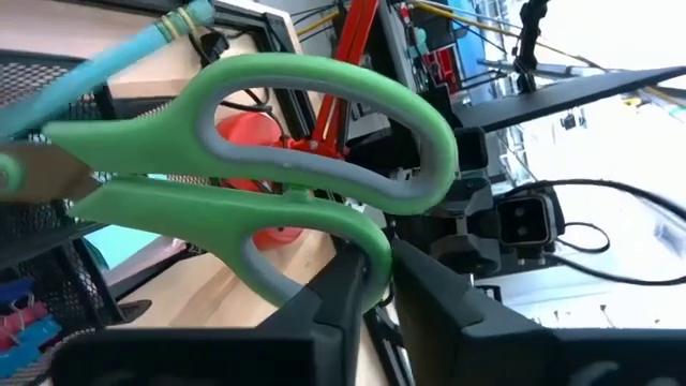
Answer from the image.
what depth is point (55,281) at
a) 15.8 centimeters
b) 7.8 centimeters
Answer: a)
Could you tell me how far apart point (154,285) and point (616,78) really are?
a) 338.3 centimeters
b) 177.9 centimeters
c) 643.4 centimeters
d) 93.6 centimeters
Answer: d)
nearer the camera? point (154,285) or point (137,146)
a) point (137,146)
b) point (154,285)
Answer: a)
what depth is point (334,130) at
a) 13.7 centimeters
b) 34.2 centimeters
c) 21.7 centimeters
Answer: b)
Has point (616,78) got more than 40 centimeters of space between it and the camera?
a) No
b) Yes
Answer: b)
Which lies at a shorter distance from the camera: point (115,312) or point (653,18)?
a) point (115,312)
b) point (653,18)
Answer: a)
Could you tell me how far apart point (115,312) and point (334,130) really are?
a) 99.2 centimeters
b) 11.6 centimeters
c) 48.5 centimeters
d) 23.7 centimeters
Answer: d)
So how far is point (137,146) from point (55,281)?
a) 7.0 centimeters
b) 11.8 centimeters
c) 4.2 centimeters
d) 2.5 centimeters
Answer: b)
